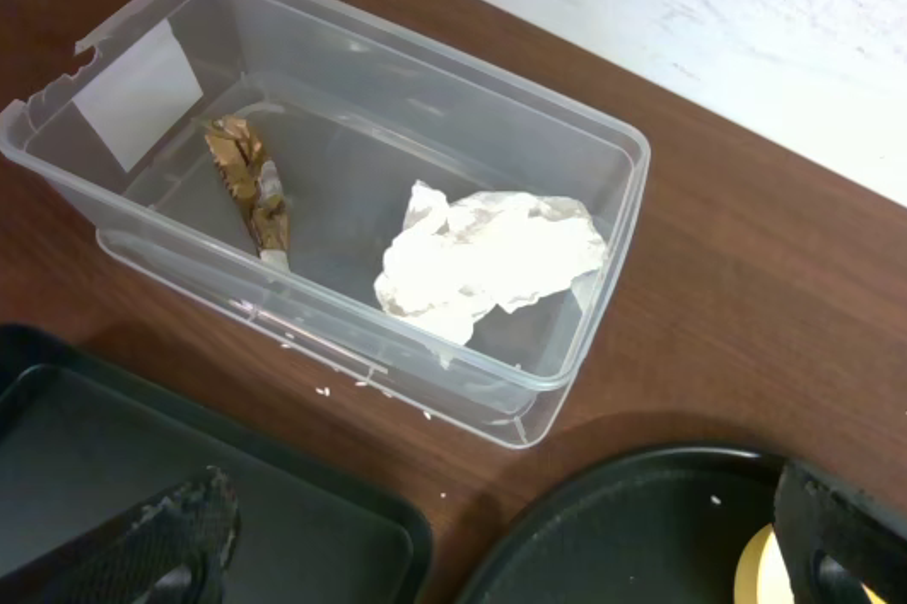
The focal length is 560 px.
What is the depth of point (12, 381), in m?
0.32
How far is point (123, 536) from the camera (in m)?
0.07
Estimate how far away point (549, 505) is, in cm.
33.1
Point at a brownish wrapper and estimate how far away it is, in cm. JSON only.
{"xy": [245, 180], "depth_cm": 38.1}
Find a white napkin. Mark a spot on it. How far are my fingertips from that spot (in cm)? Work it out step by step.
Where the fingertips would meet: pixel (505, 494), depth ~ 9.5 cm
White napkin: pixel (494, 253), depth ~ 35.0 cm
Forward = object depth - fingertip depth = 35.0 - 9.5 = 25.5 cm
Right of the fingertips ~ -0.9 cm
Down from the fingertips ~ -6.2 cm
Straight-line distance = sqrt(forward**2 + right**2 + down**2) = sqrt(25.5**2 + (-0.9)**2 + (-6.2)**2) = 26.3 cm
